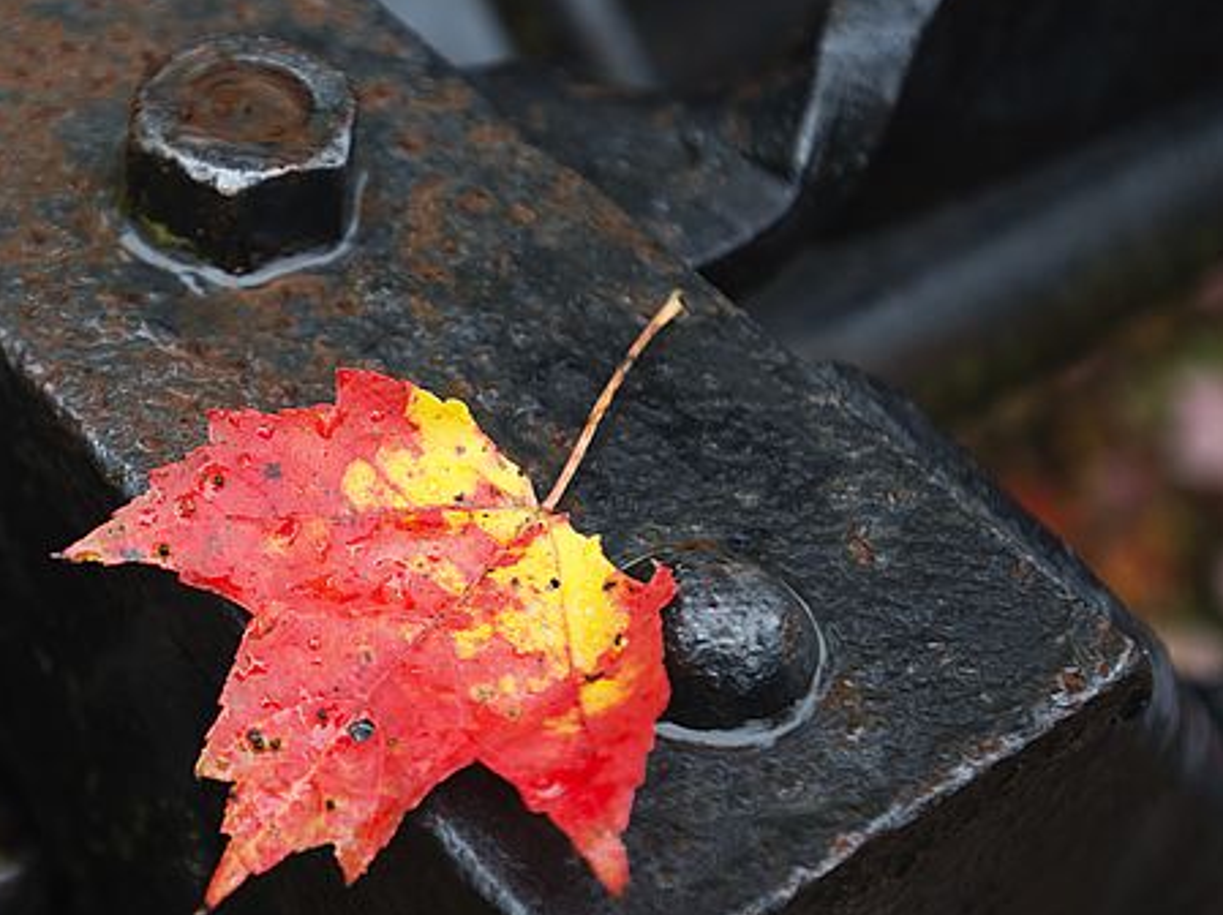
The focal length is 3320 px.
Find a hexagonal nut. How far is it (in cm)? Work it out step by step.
Location: (243, 153)
Edge pixels: (123, 175), (355, 134)
Span in pixels = √((355 − 123)² + (175 − 134)²) = 236 px
Real span ≈ 3.2 cm
Distance from the camera = focal length × real span / span in pixels = 3320 × 3.2 / 236 = 45.0 cm
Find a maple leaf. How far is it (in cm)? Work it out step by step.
Location: (401, 622)
Edge pixels: (151, 475), (646, 769)
Span in pixels = √((646 − 151)² + (769 − 475)²) = 576 px
Real span ≈ 7.2 cm
Distance from the camera = focal length × real span / span in pixels = 3320 × 7.2 / 576 = 41.5 cm
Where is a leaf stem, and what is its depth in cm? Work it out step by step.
Location: (611, 396)
Edge pixels: (540, 510), (676, 290)
Span in pixels = √((676 − 540)² + (510 − 290)²) = 259 px
Real span ≈ 3.5 cm
Distance from the camera = focal length × real span / span in pixels = 3320 × 3.5 / 259 = 44.9 cm
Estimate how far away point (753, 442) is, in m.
0.433
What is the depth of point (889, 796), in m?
0.399
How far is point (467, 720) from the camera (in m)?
0.404
